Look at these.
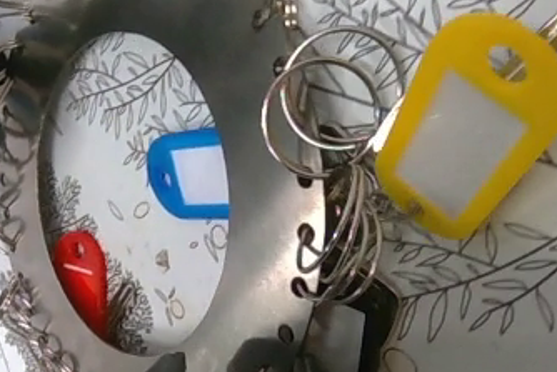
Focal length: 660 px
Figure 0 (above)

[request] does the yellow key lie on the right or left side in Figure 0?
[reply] right
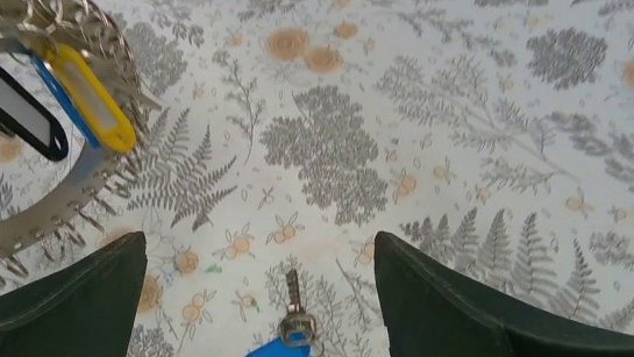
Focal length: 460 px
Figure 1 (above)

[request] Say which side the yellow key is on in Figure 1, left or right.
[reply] left
